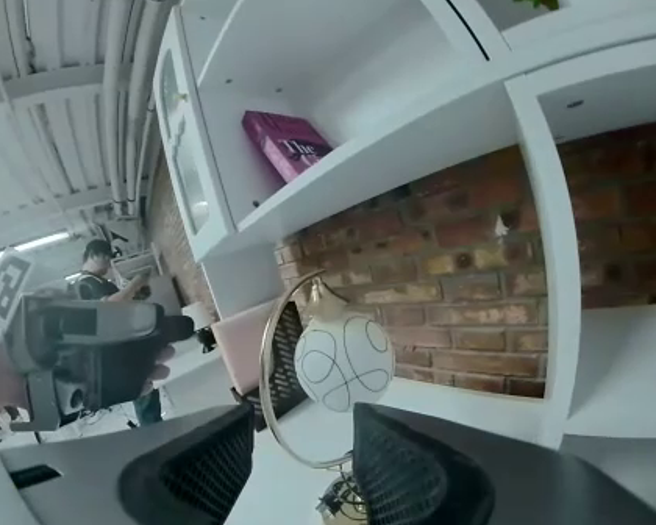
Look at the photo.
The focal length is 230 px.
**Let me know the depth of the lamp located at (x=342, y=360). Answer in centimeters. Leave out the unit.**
24.8

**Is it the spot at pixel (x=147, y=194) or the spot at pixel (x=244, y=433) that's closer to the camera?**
spot at pixel (x=244, y=433)

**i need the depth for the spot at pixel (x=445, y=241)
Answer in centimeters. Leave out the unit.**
47.5

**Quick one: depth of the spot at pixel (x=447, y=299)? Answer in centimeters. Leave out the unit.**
49.8

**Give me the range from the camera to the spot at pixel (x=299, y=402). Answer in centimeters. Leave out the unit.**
65.3

